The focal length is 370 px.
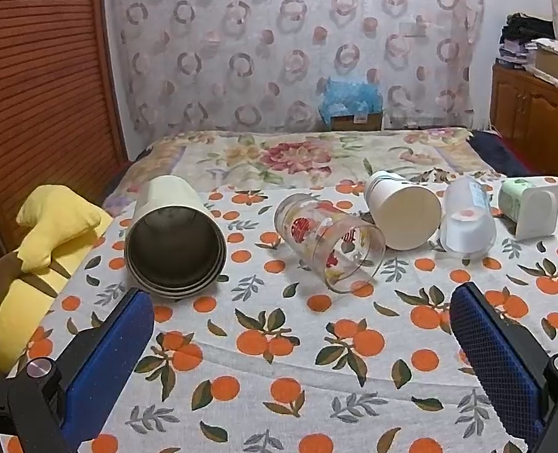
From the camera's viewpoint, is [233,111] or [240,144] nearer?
[240,144]

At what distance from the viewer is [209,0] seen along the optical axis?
1.838m

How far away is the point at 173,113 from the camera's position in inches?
86.67

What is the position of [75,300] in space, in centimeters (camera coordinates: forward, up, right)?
(32.7, -8.0, -20.6)

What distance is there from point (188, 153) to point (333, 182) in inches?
22.77

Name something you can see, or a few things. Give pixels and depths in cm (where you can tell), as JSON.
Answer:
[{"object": "orange-print cloth", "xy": [303, 376], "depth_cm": 25.1}, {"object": "printed glass", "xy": [331, 242]}, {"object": "clear plastic cup", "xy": [468, 225]}, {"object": "cream steel-lined cup", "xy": [175, 242], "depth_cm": 35.6}, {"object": "white paper cup", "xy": [402, 210], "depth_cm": 34.7}, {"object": "floral bedspread", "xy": [303, 155], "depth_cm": 136.3}]

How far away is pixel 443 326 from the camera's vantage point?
0.271m

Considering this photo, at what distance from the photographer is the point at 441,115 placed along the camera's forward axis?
2093 millimetres

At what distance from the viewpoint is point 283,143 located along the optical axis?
148.0cm

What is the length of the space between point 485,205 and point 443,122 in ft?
6.802

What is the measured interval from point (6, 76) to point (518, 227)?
1.067 meters

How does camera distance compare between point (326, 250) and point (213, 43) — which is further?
point (213, 43)

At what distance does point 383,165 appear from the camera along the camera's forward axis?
48.49 inches

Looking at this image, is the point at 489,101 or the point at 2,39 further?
the point at 489,101

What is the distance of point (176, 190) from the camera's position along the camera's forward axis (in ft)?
1.152

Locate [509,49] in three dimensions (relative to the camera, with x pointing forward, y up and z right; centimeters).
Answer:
(176.6, 106.9, 143.2)

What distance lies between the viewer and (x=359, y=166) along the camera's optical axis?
4.054 feet

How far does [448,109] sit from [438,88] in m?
0.157
